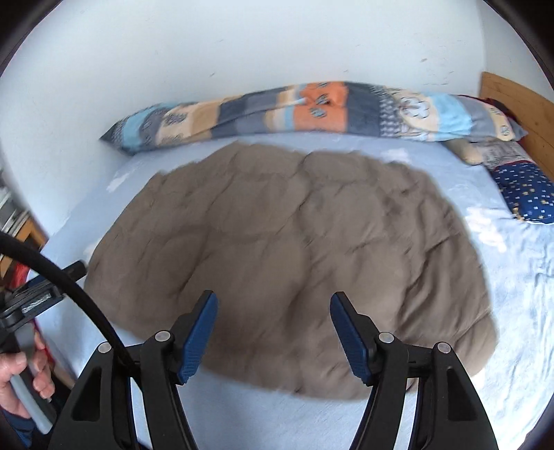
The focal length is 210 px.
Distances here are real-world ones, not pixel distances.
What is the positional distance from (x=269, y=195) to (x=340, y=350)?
0.16 m

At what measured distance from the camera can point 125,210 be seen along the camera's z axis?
30.8cm

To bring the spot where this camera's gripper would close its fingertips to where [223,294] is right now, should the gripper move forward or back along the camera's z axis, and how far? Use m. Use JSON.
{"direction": "forward", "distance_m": 0.031}

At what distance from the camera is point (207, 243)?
0.21 meters

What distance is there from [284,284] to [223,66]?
124.1cm

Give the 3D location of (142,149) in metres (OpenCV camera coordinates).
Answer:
(-0.617, -0.419, 0.799)

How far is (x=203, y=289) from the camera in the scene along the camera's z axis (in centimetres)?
16.7

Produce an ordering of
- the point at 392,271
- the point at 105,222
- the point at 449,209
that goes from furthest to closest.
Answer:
the point at 105,222, the point at 449,209, the point at 392,271

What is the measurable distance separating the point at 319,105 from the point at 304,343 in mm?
687

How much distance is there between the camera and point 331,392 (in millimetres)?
126

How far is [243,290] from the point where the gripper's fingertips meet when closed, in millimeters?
39

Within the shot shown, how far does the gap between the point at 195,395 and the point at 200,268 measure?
14.7cm

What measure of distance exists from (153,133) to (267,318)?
884 mm

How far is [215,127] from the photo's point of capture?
0.69m

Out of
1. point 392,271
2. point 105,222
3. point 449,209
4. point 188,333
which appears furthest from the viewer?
point 105,222

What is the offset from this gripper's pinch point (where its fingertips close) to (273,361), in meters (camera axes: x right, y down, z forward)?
(-0.001, 0.053, 0.006)

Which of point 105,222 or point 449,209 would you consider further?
point 105,222

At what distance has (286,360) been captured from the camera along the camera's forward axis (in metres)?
0.14

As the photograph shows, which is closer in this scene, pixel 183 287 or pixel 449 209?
pixel 183 287

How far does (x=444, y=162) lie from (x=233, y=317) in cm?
67.8

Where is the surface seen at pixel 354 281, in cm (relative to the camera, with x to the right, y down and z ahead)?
(6.3, 3.3, 15.4)

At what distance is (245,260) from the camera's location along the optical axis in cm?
17.7

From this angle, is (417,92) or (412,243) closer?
(412,243)

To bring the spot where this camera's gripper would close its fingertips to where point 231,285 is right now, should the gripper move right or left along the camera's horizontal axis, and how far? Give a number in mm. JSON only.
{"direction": "left", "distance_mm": 35}

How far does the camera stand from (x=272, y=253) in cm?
17.7

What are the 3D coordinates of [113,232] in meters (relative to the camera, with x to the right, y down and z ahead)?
(-0.256, -0.010, 0.269)

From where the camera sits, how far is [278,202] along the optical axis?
0.708 feet
